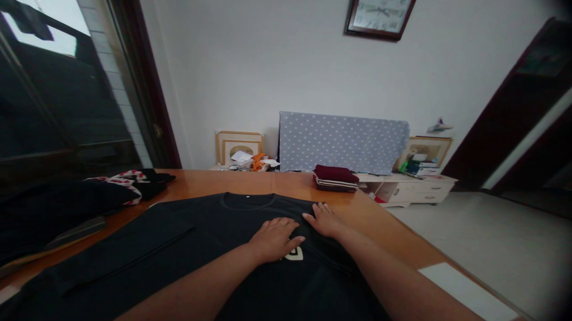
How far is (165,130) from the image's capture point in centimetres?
120.2

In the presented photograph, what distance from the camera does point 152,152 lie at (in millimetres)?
1295

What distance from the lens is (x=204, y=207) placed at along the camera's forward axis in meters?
0.50

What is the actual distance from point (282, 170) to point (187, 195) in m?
0.96

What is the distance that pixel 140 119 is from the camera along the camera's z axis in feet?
3.69

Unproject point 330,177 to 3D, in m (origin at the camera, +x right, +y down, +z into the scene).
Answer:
(0.197, 0.075, 0.645)

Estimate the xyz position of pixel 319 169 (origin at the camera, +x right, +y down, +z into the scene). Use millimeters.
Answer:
(158, 32, 709)

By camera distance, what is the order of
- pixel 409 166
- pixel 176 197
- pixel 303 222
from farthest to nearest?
pixel 409 166 → pixel 176 197 → pixel 303 222

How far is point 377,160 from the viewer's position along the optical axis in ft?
5.18

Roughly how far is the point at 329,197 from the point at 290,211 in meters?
0.22

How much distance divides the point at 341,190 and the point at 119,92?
1752mm

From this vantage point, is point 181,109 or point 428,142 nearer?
point 181,109

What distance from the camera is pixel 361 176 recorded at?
1.61 meters

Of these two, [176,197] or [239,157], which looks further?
[239,157]

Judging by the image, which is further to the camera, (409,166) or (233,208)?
(409,166)

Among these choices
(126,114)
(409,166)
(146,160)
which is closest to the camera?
(126,114)

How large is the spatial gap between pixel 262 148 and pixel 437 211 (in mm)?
2761

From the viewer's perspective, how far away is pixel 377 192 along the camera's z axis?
65.79 inches

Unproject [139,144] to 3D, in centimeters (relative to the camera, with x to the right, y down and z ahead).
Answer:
(-133.8, -24.3, 129.6)

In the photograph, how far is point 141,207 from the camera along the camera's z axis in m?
0.49

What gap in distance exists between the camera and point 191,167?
165.9cm

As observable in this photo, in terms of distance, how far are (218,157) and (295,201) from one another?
137.6 cm

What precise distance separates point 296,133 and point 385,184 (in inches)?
46.92
